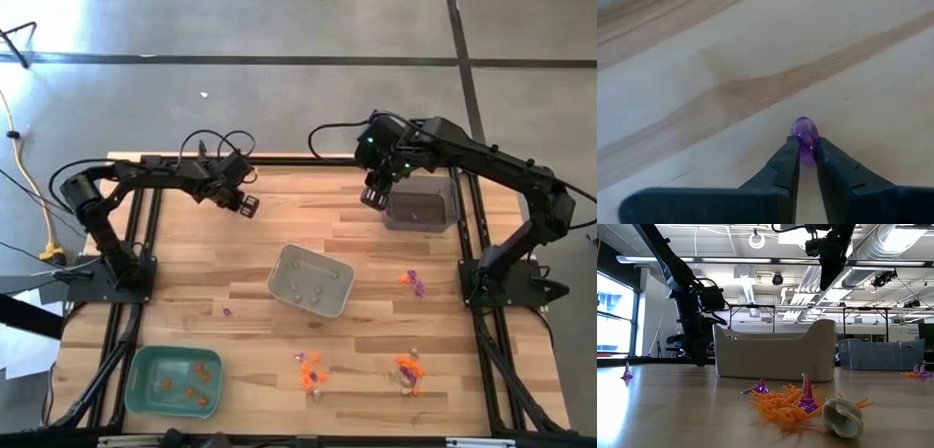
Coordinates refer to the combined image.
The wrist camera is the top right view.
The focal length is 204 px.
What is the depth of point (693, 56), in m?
0.084
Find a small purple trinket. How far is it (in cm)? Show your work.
Pixel: (804, 135)
Edge pixels: (799, 117), (814, 157)
Apparent span = √((814 - 799)² + (157 - 117)²) = 43 px
Actual span ≈ 1.9 cm
Depth = focal length · actual span / apparent span = 204 · 1.9 / 43 = 9.0 cm
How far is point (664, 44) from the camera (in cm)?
8.4
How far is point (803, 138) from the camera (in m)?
0.089
